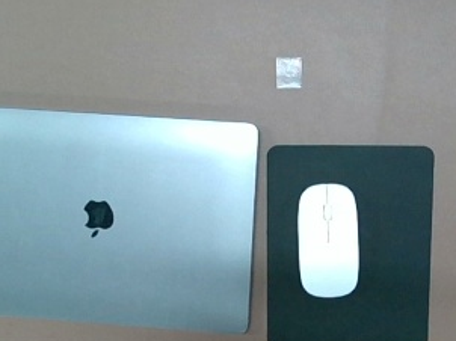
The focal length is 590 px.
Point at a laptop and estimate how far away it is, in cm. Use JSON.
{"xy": [109, 219], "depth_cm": 58.1}
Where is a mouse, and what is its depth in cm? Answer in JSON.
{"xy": [326, 204], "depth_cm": 57.7}
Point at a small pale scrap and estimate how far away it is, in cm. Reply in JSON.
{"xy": [286, 65], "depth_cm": 56.4}
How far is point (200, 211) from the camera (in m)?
0.576
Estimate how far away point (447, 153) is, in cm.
57.0
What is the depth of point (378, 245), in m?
0.583
